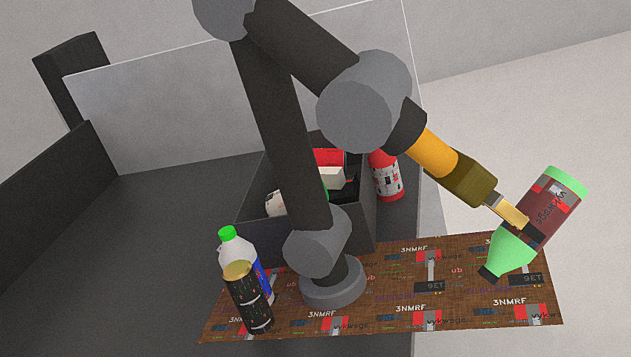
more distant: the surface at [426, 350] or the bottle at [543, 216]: The surface at [426, 350].
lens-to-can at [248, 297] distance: 0.87 m.
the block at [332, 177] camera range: 1.15 m.
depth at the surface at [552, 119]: 2.68 m.
